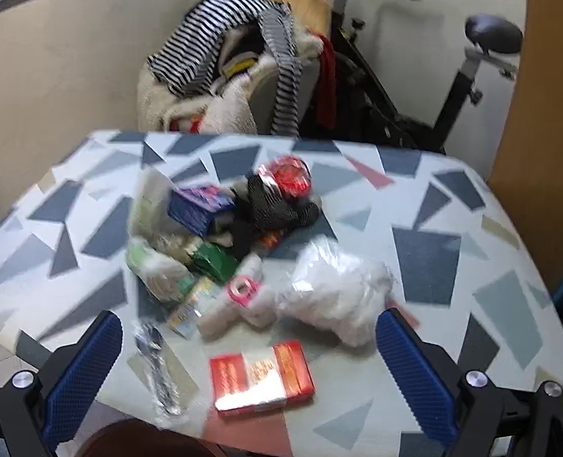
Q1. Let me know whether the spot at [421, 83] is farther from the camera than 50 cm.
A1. yes

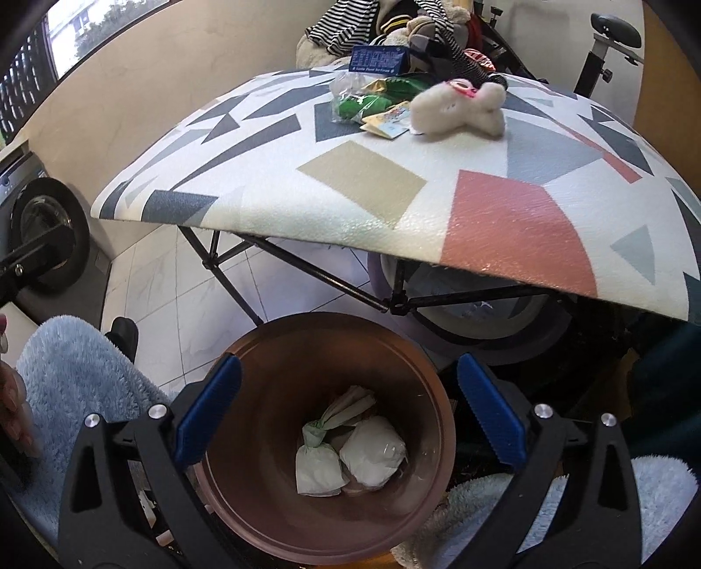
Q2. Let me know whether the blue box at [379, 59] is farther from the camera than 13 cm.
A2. yes

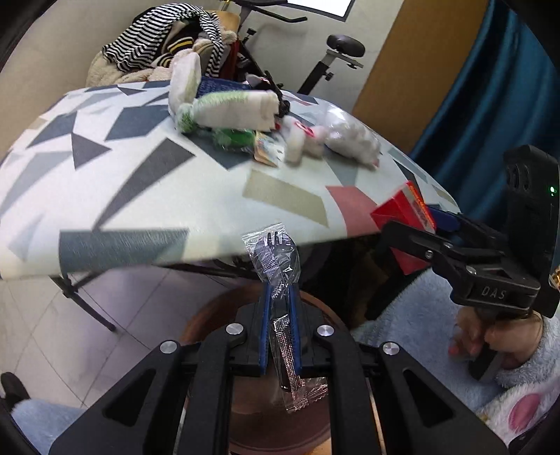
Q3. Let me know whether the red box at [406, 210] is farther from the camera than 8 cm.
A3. yes

